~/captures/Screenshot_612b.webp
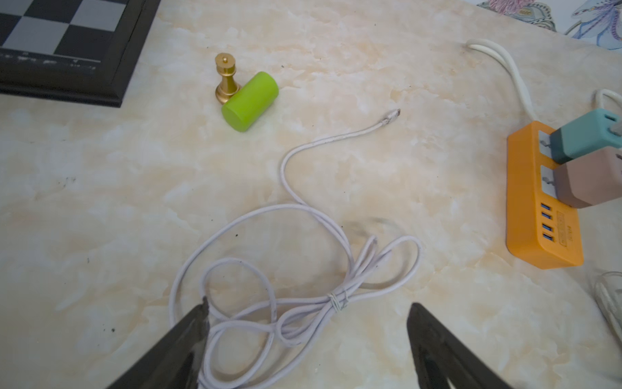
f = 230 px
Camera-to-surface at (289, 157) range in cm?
22.9
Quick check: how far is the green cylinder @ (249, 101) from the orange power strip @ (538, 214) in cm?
29.7
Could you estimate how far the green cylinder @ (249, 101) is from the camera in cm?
21.3
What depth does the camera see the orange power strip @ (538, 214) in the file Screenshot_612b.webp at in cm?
22.5
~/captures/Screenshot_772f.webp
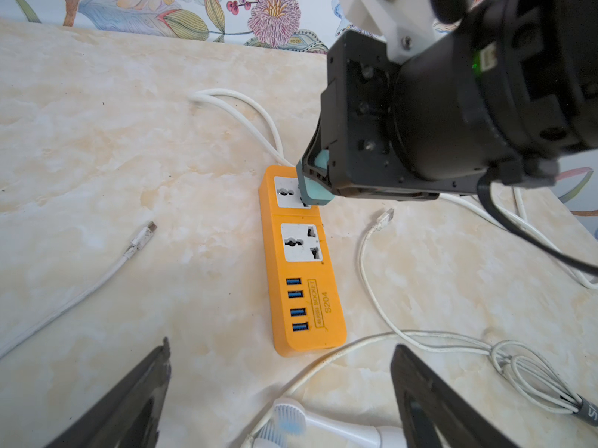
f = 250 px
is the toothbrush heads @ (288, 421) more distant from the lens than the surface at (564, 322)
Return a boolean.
False
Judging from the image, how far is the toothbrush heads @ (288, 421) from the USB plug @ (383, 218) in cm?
20.9
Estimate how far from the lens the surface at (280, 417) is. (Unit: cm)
17.5
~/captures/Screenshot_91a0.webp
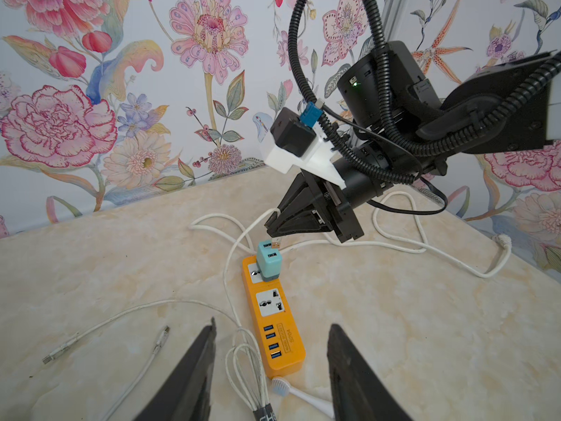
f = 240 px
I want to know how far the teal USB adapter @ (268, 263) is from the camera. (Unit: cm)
33.6
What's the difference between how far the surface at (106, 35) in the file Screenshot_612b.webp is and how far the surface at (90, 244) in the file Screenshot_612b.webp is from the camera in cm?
2.9
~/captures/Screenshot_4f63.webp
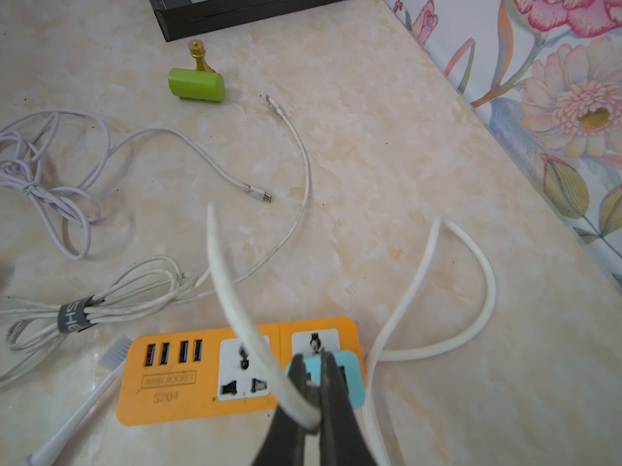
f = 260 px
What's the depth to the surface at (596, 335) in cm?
23.0
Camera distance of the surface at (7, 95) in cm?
31.2
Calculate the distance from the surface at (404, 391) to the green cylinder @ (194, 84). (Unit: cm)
35.9
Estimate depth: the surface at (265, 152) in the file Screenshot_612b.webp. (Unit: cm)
22.8
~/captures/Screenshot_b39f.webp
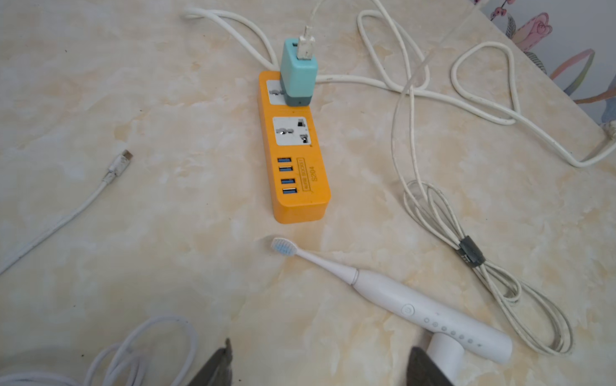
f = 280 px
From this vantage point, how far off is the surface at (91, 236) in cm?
23.3
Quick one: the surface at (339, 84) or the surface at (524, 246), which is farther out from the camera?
surface at (339, 84)
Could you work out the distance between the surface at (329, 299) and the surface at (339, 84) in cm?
25.7
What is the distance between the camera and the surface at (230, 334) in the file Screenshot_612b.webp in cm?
17.3
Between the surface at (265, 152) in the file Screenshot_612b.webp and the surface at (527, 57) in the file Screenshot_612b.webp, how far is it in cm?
46.7
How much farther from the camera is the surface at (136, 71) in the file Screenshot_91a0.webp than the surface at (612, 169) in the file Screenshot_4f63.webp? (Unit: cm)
14.6
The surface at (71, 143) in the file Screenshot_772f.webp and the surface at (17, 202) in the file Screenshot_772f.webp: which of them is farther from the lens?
surface at (71, 143) in the file Screenshot_772f.webp
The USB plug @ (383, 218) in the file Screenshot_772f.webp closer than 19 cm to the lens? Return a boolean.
False
